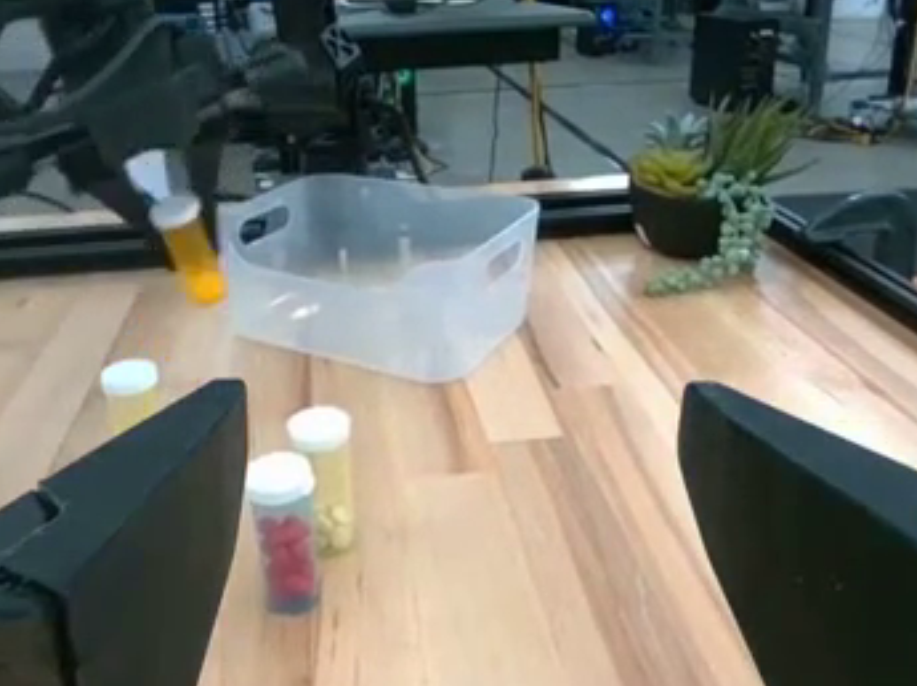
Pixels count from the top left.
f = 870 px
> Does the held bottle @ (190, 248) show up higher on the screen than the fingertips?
Yep
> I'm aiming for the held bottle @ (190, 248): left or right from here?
Left!
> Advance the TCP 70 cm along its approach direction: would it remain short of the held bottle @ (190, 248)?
Nope
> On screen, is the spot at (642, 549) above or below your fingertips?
Below
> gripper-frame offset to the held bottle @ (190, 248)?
Left by 12.3 cm, then down by 10.3 cm, then forward by 35.7 cm
